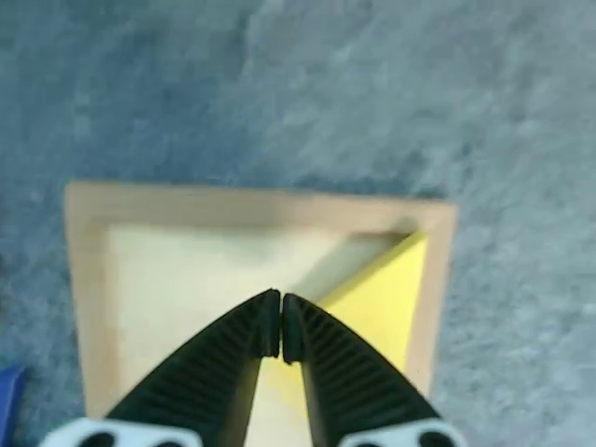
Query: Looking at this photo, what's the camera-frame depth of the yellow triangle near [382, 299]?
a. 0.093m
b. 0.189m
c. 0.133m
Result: c
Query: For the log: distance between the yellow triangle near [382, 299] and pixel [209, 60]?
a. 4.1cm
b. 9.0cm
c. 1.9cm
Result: b
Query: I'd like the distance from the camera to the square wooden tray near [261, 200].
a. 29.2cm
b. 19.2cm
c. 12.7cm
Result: c
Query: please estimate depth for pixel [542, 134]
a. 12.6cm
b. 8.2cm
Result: a
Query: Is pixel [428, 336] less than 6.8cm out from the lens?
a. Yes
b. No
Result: b
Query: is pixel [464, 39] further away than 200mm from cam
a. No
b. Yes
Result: a
